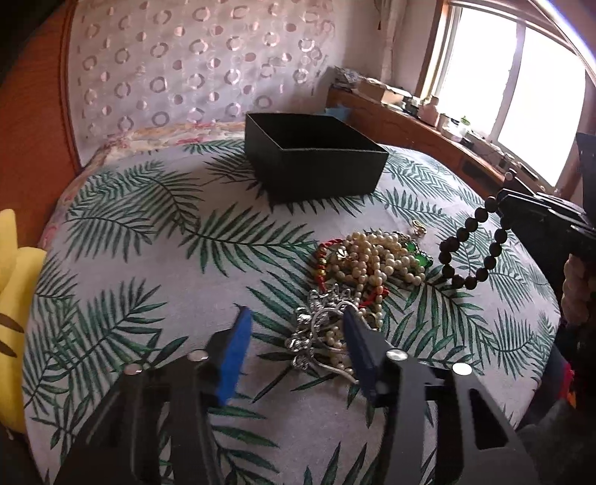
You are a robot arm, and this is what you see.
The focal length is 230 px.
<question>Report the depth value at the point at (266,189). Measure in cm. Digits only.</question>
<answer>22.5</answer>
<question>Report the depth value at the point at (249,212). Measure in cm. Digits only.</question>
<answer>20.1</answer>
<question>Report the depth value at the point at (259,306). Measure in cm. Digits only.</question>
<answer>14.1</answer>
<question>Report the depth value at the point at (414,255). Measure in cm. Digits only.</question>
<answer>18.5</answer>
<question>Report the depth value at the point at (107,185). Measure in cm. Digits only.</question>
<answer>20.4</answer>
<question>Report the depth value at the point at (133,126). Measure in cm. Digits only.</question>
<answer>135.5</answer>
